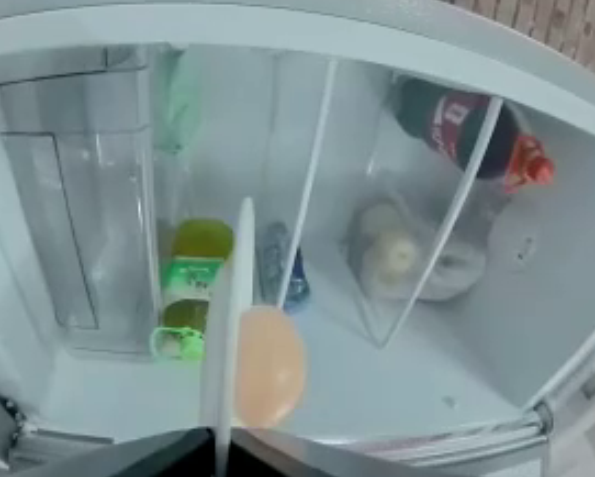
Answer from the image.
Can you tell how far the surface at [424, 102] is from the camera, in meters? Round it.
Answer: 0.50 meters
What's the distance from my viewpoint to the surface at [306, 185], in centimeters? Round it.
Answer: 35 centimeters
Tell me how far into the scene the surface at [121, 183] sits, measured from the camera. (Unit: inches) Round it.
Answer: 12 inches
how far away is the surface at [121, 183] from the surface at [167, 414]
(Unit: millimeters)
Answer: 292 millimeters
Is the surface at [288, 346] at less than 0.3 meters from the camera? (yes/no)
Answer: yes
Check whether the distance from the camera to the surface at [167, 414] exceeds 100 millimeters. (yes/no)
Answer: yes
